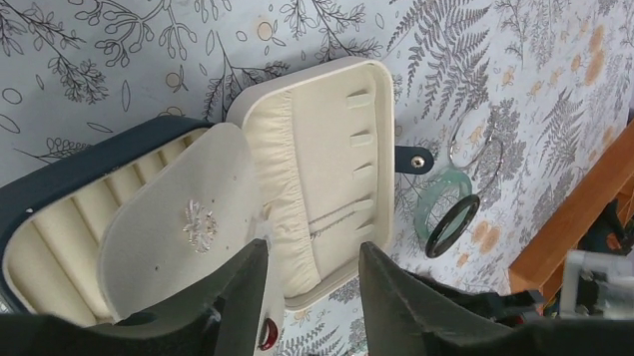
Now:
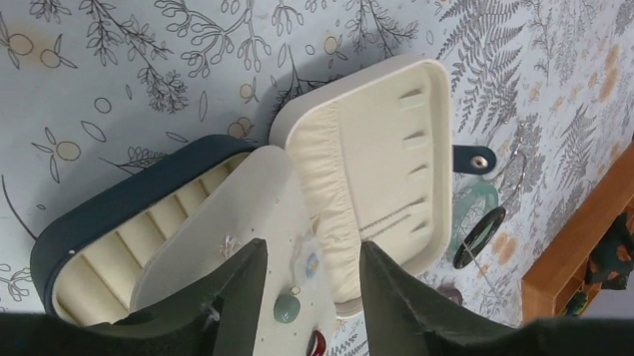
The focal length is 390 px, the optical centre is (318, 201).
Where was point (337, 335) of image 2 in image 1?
[302, 324]
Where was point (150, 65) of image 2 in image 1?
[61, 54]
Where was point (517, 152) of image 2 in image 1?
[492, 138]
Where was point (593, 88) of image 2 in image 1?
[577, 71]
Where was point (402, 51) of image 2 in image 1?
[349, 37]
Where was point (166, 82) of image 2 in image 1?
[81, 71]
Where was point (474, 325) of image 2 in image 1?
on the gripper
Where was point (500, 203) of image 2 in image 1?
[476, 191]
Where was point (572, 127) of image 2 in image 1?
[555, 112]
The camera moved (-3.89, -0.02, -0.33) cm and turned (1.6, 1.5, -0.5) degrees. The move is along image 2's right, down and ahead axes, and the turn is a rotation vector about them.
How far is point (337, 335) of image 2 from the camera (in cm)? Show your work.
Same point in image 1: (302, 324)
Lens distortion: small
Corrected for the turn = (302, 324) rotated by (-1.6, -1.5, 0.5) degrees = (290, 336)
Shift in x = 290 - 337 = -47 px
Pixels from centre = 290 - 318 = -28 px
Depth = (focal length · move right - pixels from centre · move ahead) / shift = (390 · (-3.89) - (-28) · (-0.33)) / (-47) = (-1517.1 - 9.24) / (-47) = -1526.34 / (-47) = 32.5 cm
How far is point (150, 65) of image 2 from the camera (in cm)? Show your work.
Same point in image 1: (61, 54)
Lens distortion: small
Corrected for the turn = (61, 54) rotated by (-1.6, -1.5, 0.5) degrees = (50, 62)
Shift in x = 50 - 150 = -100 px
Pixels from centre = 50 - 318 = -268 px
Depth = (focal length · move right - pixels from centre · move ahead) / shift = (390 · (-3.89) - (-268) · (-0.33)) / (-100) = (-1517.1 - 88.44) / (-100) = -1605.54 / (-100) = 16.1 cm
